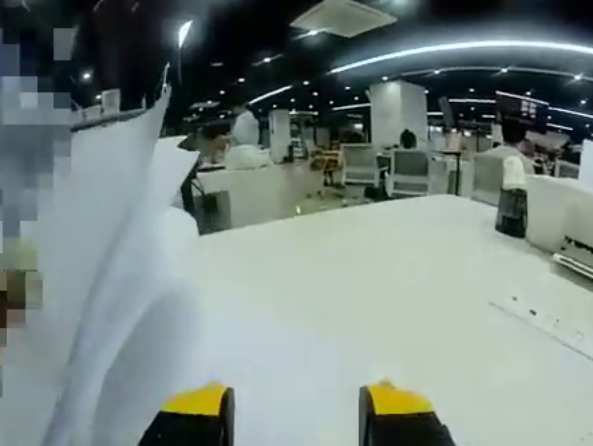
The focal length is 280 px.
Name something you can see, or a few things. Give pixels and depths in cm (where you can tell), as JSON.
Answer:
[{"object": "white table", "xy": [402, 292], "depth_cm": 31.3}, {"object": "dark bottle", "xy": [513, 212], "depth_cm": 49.2}, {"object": "power strip", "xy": [576, 332]}]

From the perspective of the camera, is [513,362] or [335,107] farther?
[335,107]

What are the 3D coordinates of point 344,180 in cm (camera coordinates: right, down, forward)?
(62.2, -56.6, 361.2)

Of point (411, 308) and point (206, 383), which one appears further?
point (411, 308)

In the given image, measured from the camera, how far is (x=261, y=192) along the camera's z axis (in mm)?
2011

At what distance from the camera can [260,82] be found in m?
5.092

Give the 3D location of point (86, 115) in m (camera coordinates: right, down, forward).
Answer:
(-3.403, -1.920, 3.444)

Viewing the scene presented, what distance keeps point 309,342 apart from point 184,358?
11.8 cm

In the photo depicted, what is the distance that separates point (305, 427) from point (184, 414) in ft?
0.388

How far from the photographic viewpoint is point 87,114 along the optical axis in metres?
3.452

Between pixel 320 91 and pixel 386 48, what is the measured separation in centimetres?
167.1

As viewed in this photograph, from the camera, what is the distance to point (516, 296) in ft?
0.905

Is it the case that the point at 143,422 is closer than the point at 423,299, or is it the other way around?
the point at 143,422

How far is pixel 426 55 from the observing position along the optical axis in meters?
3.868

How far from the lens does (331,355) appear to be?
221 millimetres

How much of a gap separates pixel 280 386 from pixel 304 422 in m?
0.040

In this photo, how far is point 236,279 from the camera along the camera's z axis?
0.370m

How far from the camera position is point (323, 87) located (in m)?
5.128
